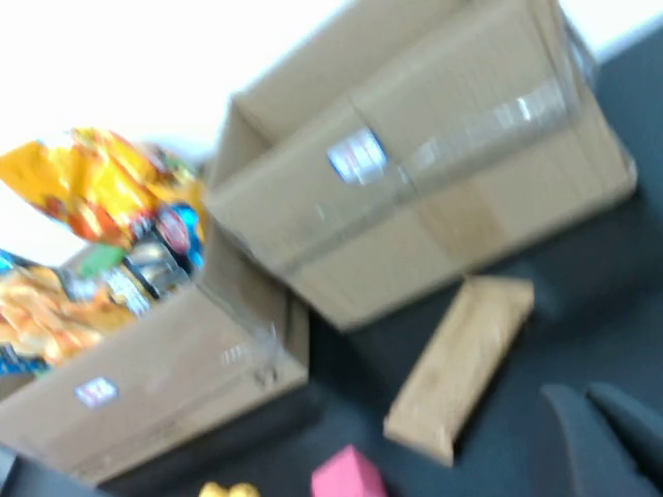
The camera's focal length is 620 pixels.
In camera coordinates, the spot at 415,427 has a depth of 16 inches.
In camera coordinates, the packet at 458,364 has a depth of 17 inches.
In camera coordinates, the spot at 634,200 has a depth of 17 inches.
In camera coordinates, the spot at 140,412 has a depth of 21 inches.
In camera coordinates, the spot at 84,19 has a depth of 25 inches.
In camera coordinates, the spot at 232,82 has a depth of 26 inches.
